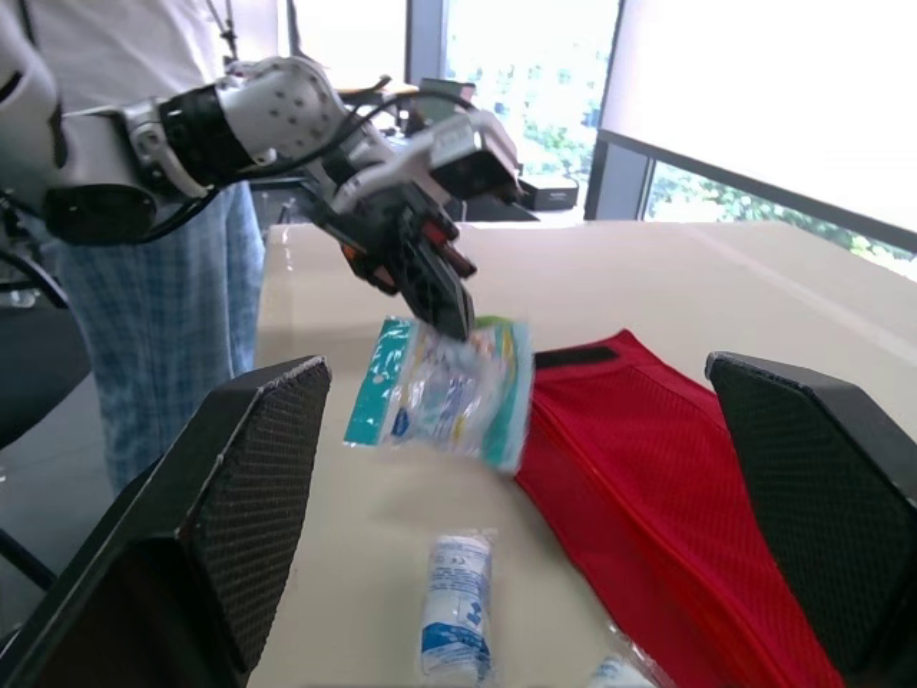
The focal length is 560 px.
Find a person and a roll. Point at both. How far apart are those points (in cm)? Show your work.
Person: pixel (158, 330), depth: about 75.6 cm
Roll: pixel (456, 609), depth: about 22.8 cm
Gap across the image: about 43.2 cm
Depth gap = 75.6 - 22.8 = 52.8 cm
Straight-line distance = sqrt(gap across the image^2 + depth gap^2) = sqrt(43.2^2 + 52.8^2) = 68.2 cm
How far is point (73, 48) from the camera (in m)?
0.643
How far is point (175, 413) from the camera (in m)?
0.836
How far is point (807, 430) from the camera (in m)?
0.073
